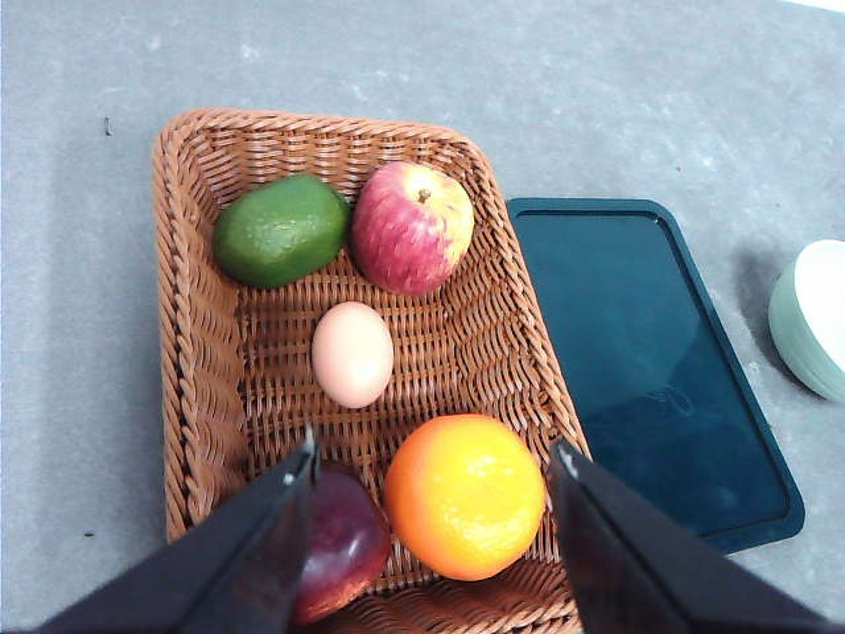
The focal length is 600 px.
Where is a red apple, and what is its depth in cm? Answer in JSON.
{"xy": [412, 226], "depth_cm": 32.7}
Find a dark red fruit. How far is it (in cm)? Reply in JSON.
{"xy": [339, 543], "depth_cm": 24.8}
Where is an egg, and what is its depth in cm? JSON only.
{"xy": [353, 355], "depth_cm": 31.3}
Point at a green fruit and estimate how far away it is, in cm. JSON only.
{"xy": [283, 230], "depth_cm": 31.9}
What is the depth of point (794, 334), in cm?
45.4
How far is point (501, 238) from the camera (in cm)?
36.4
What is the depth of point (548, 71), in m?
0.567
